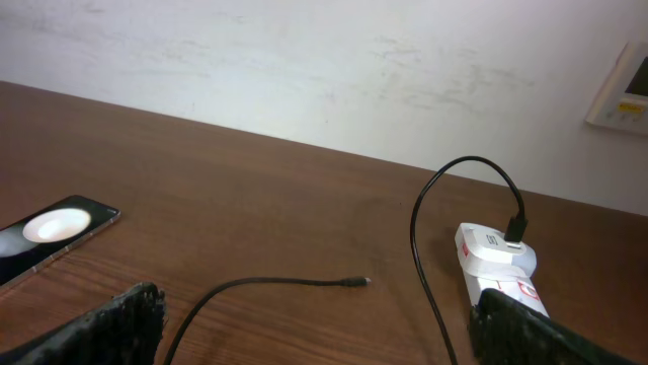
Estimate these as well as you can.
Less than 250 mm from the camera: is that where the charger seen at (x=303, y=281) is?
Answer: No
Guess how far pixel (x=191, y=318) is from the lens.
Answer: 275 mm
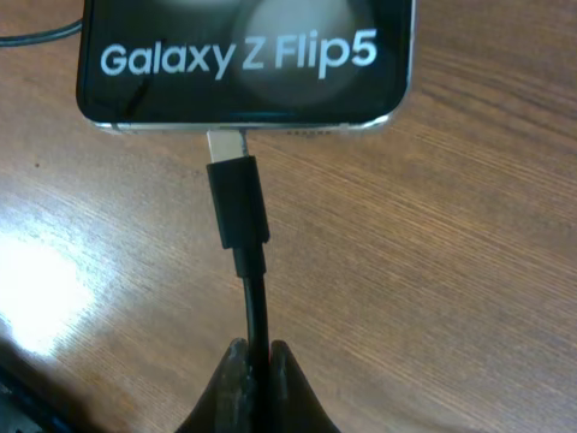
Less than 200 mm from the camera: is that where pixel (x=314, y=286) is?
Answer: No
Guess how far pixel (x=500, y=225) is from the lens.
Answer: 252 mm
